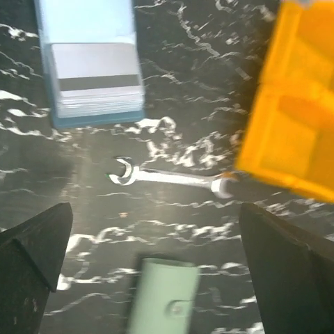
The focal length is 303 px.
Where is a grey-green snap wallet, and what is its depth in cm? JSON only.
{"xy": [163, 296], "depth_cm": 36.1}
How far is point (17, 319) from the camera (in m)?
0.091
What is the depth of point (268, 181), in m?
0.415
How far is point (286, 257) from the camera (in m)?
0.095
